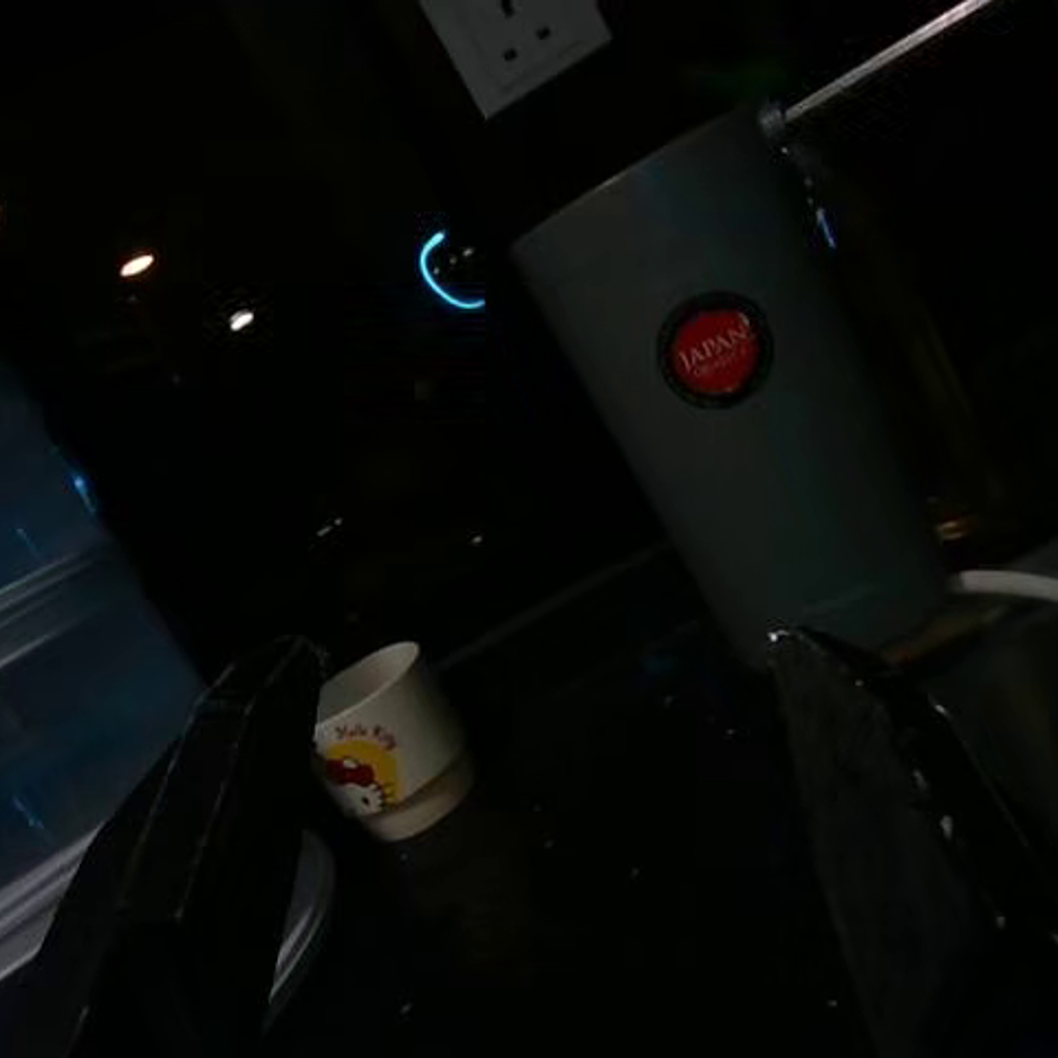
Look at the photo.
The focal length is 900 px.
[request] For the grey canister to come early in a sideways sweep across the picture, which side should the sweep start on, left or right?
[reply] Right.
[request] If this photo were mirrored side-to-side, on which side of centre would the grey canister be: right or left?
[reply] Left.
